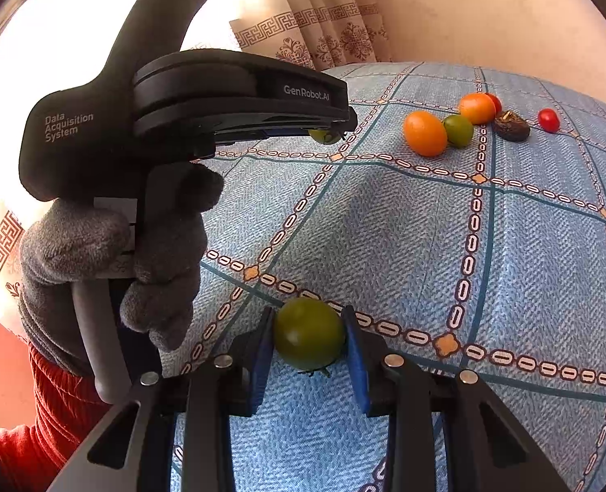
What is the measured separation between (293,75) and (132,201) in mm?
72

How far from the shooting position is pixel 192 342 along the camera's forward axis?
0.478ft

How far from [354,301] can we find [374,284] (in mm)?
15

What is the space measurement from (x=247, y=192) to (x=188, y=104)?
18.5 centimetres

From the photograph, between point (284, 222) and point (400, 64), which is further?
point (400, 64)

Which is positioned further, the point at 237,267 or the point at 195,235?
the point at 237,267

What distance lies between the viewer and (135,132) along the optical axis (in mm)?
51

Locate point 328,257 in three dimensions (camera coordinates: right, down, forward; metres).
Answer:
(0.015, 0.007, 0.153)

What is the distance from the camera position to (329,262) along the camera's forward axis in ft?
0.495

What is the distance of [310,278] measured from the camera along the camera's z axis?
0.485 feet

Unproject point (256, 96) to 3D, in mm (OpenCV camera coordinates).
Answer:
(-14, -44, 64)

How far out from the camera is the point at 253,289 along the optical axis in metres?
0.157

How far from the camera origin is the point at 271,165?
0.818 ft

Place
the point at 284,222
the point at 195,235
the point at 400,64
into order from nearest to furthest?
the point at 195,235
the point at 284,222
the point at 400,64

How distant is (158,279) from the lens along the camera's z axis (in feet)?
0.270

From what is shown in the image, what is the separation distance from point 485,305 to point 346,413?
88 mm

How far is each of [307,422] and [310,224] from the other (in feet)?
0.412

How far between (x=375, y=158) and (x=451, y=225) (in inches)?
3.52

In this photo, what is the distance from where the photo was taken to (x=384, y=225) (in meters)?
0.156

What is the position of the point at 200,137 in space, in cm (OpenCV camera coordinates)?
(-3.4, -3.5, 7.2)

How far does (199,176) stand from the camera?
0.314ft

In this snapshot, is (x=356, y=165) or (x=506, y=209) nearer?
(x=506, y=209)

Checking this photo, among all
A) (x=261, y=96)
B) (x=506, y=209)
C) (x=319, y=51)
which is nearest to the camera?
(x=261, y=96)
